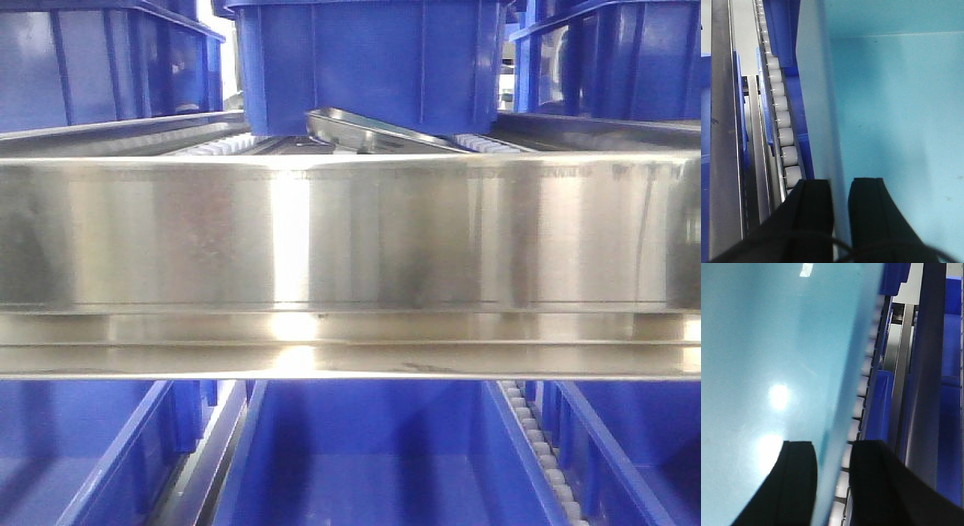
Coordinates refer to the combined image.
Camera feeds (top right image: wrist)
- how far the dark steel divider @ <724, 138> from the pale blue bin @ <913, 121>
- 0.271 metres
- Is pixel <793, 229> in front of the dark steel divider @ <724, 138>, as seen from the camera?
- yes
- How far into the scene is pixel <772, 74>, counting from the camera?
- 0.506 metres
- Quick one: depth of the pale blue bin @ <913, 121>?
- 0.216 metres
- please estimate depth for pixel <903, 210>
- 0.213 metres
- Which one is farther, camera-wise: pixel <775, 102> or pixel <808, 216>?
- pixel <775, 102>
